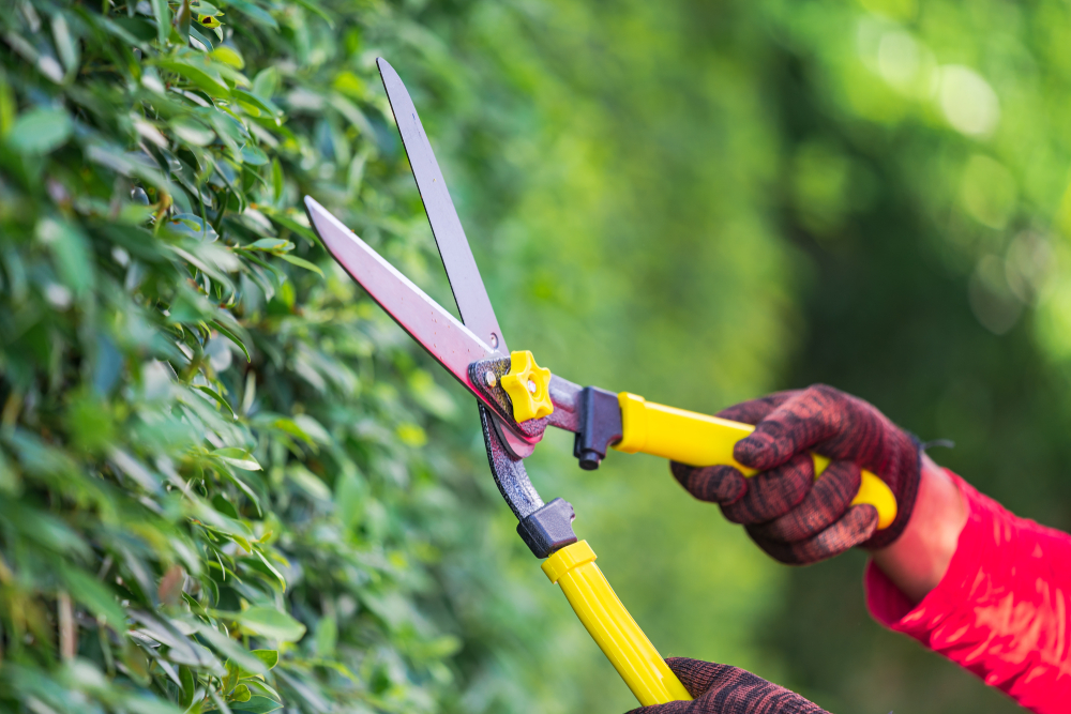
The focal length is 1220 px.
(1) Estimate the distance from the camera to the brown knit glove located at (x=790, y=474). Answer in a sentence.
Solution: The brown knit glove located at (x=790, y=474) appears at a camera distance of 80.9 cm.
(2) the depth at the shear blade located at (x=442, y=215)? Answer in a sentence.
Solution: The z-distance from the camera to the shear blade located at (x=442, y=215) is 69.0 cm.
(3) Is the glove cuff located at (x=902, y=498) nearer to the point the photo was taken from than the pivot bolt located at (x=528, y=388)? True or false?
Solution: false
